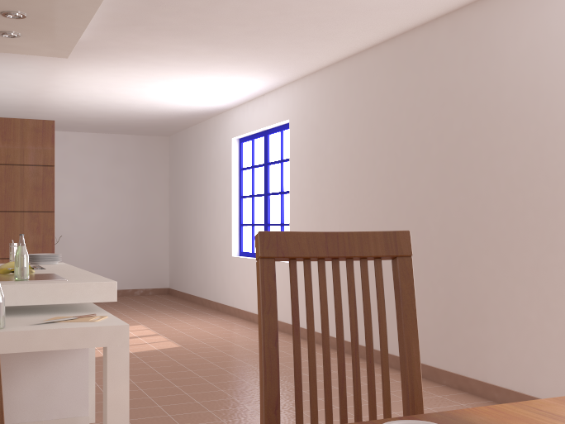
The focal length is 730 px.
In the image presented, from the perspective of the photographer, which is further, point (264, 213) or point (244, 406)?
point (264, 213)

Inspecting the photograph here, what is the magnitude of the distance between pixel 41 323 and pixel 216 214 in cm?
623

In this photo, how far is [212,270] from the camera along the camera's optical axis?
9.58 meters

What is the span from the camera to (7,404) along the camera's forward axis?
343 cm

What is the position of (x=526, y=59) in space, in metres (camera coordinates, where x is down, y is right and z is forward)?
(-0.88, 1.41, 4.23)

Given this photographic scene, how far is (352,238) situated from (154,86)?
6.28m

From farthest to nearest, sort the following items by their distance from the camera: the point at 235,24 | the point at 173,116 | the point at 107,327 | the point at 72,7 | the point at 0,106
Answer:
1. the point at 173,116
2. the point at 0,106
3. the point at 235,24
4. the point at 72,7
5. the point at 107,327

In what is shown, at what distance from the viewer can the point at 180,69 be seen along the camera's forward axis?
6.70 meters

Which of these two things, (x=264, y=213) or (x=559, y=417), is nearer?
(x=559, y=417)

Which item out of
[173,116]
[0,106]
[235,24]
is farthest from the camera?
[173,116]

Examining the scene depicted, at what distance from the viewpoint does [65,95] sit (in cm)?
803

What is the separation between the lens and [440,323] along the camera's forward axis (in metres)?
4.97

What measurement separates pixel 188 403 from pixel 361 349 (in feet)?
6.40

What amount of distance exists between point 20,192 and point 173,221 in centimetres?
510

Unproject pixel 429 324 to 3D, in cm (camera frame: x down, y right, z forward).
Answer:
(79, 103, 510)

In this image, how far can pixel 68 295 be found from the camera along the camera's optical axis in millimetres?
3545

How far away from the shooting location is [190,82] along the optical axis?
7.28 meters

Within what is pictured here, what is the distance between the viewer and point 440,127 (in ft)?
16.4

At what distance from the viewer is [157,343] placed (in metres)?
6.72

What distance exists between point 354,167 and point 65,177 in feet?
20.6

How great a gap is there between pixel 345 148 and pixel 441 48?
4.86 feet

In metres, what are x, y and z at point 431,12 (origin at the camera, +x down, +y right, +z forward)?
(-1.33, 1.00, 4.91)

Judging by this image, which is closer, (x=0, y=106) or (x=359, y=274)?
(x=359, y=274)
